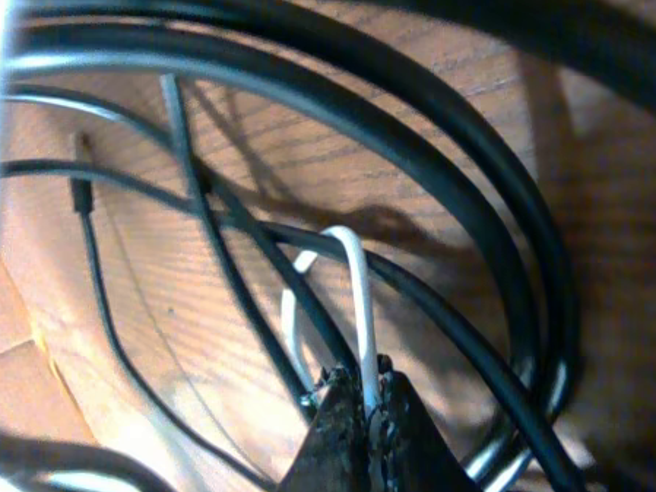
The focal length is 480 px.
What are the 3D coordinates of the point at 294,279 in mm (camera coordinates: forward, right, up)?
(118, -8, -8)

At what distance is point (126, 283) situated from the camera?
0.261 meters

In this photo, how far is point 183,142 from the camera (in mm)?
141

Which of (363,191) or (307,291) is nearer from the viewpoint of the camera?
(363,191)

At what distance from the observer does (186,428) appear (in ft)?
0.955

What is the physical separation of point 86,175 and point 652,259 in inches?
8.67

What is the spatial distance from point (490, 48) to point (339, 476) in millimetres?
62

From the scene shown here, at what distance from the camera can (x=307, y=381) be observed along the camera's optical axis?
139 mm

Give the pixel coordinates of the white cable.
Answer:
(360, 291)

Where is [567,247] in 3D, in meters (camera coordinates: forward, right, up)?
(0.068, 0.035, 0.000)

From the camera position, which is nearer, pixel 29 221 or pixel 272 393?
pixel 272 393

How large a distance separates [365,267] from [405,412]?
1.25 inches

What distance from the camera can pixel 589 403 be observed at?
0.075 m

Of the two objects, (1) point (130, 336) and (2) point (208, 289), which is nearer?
(2) point (208, 289)

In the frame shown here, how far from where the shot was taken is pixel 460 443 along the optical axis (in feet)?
0.342

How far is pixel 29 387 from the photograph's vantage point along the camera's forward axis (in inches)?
29.22

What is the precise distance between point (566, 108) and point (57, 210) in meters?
0.327

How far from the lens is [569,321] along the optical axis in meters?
0.071
